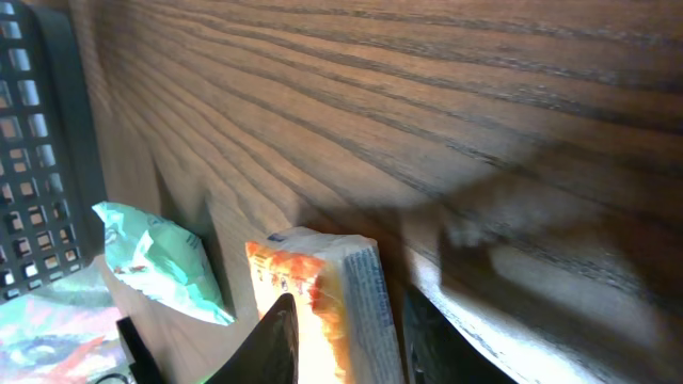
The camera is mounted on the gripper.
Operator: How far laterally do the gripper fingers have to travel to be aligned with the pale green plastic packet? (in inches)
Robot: 4.3 left
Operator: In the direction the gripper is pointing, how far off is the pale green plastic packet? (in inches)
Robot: 3.8
